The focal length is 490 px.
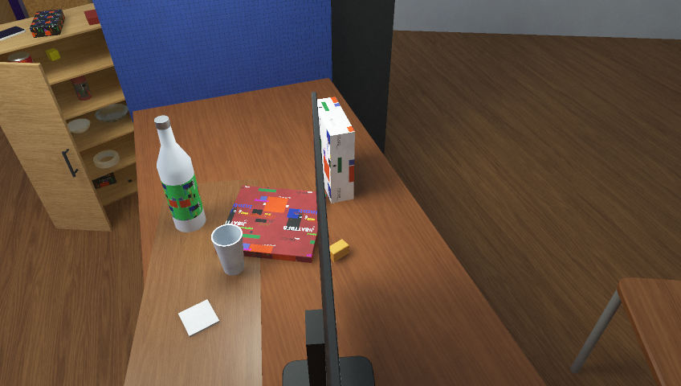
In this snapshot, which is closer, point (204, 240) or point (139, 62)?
point (204, 240)

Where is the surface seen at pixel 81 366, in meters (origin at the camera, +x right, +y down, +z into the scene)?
(-0.884, 0.591, 1.665)

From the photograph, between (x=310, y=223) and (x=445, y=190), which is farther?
(x=445, y=190)

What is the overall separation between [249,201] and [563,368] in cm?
121.3

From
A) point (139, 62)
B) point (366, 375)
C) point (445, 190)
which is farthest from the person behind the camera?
point (445, 190)

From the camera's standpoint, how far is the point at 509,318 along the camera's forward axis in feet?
5.929

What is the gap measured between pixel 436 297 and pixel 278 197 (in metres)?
0.477

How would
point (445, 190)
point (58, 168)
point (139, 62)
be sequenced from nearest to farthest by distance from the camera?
point (139, 62)
point (58, 168)
point (445, 190)

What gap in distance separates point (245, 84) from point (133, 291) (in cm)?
92.2

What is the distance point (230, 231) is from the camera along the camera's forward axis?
1077mm

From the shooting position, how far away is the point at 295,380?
0.898m

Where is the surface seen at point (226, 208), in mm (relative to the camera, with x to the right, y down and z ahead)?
(-296, 41, 1263)

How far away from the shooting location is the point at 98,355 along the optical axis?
169.5 cm

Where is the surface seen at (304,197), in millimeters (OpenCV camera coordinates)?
(-93, 11, 1265)

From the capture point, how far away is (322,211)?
56.4 centimetres

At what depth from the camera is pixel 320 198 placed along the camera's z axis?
0.582 meters

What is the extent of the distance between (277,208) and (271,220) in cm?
4.5

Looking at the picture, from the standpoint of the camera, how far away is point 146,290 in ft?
3.494

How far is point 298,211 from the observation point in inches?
48.26

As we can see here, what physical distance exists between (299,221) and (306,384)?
41.6 centimetres

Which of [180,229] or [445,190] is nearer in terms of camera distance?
[180,229]

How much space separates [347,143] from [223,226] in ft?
1.140

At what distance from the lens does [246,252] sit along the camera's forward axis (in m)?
1.129
